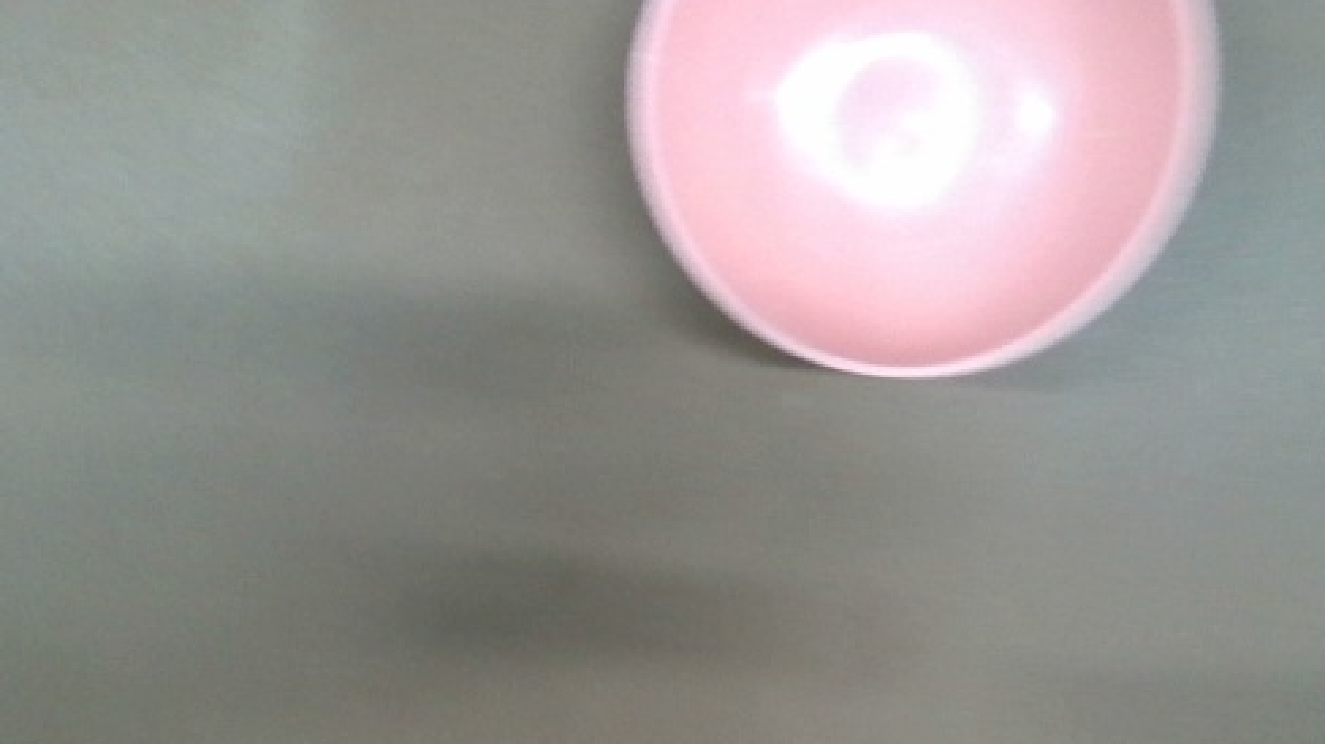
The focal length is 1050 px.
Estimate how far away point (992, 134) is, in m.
0.29
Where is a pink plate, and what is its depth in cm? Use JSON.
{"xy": [924, 77], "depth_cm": 28.7}
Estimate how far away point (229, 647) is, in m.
0.35
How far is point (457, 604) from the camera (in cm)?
33.7
